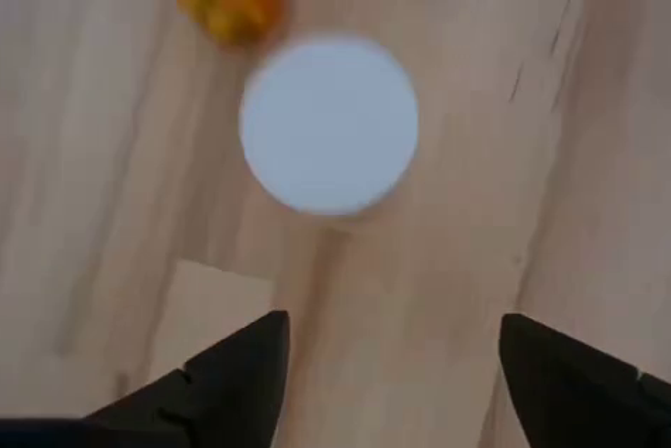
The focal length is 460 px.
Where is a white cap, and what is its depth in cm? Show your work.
Location: (327, 122)
Edge pixels: (240, 125), (417, 125)
Span in the image = 417 − 240 = 177 px
True span ≈ 4.3 cm
Distance from the camera = focal length × true span ÷ span in the image = 460 × 4.3 ÷ 177 = 11.2 cm
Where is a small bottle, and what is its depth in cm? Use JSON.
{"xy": [239, 21], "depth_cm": 17.1}
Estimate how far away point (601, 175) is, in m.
0.179
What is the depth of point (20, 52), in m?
0.182
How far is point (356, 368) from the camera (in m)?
0.181
